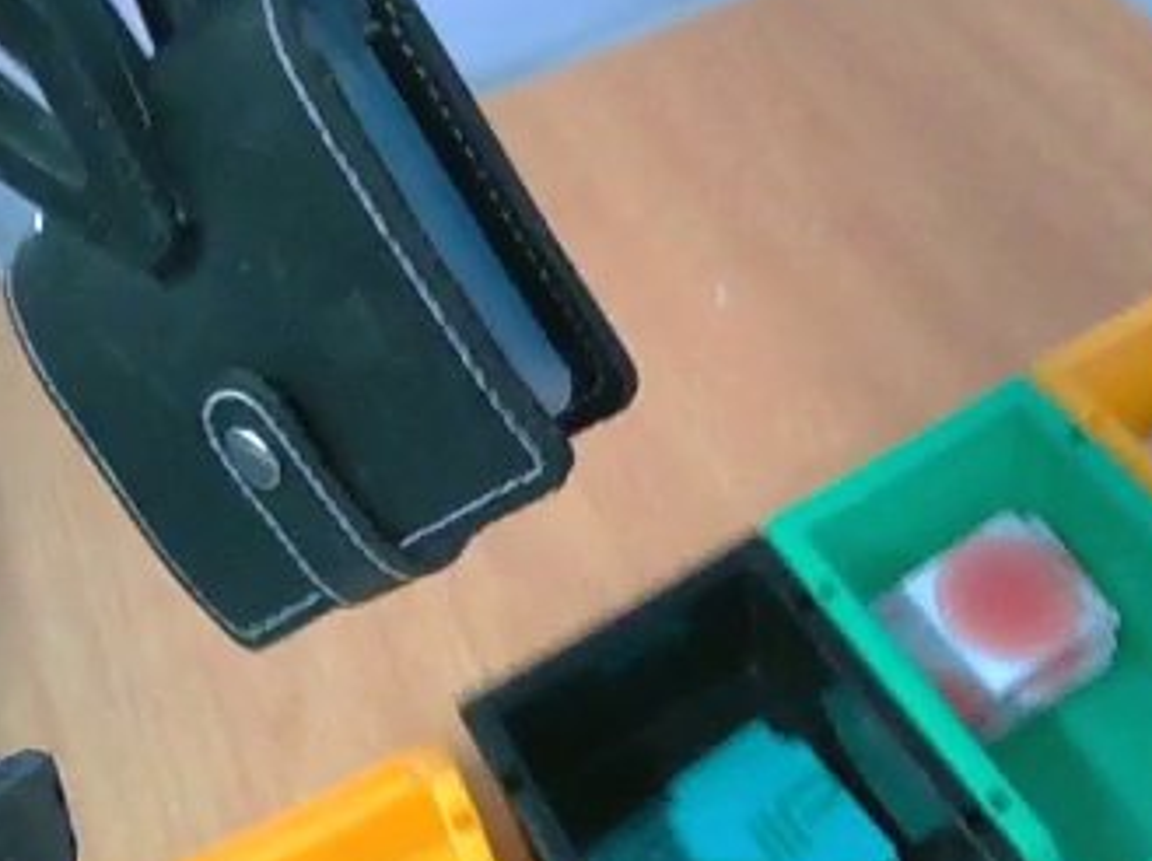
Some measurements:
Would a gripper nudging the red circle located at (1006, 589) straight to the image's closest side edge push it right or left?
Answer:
right
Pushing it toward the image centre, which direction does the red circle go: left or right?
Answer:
left
